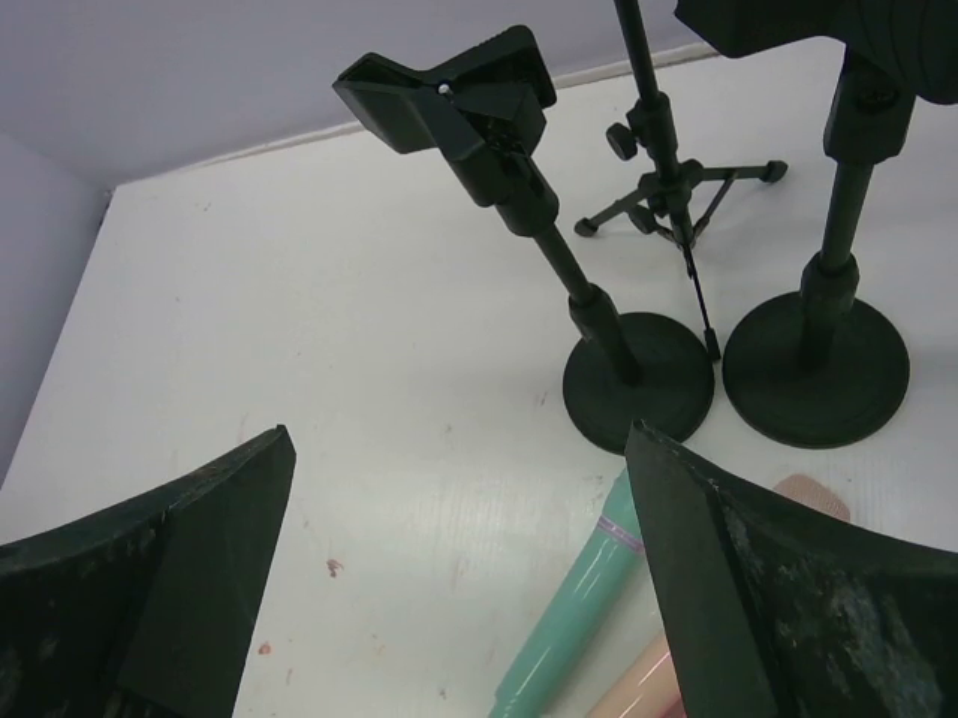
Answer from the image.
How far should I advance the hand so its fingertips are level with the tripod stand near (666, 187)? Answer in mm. 247 millimetres
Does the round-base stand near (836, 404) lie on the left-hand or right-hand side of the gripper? right
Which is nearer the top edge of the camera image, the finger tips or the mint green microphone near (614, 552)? the finger tips
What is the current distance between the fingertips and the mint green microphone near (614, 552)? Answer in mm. 262 millimetres
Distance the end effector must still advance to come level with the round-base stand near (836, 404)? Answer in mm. 135 millimetres
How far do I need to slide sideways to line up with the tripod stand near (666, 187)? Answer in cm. 12.6 centimetres to the right
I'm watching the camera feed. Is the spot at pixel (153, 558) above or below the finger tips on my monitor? below
